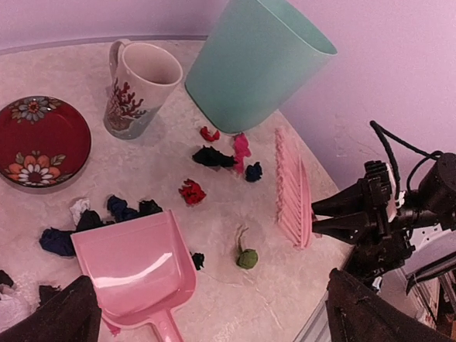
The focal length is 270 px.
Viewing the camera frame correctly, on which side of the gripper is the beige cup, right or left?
left
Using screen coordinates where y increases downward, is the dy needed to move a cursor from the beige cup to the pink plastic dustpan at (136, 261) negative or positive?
positive
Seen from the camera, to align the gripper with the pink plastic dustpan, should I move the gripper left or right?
left
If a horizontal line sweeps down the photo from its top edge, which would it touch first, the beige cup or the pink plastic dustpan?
the beige cup
